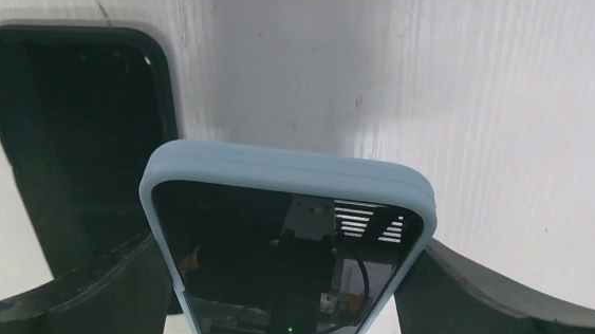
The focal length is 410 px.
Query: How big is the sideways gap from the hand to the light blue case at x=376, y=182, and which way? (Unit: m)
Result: right 0.022 m
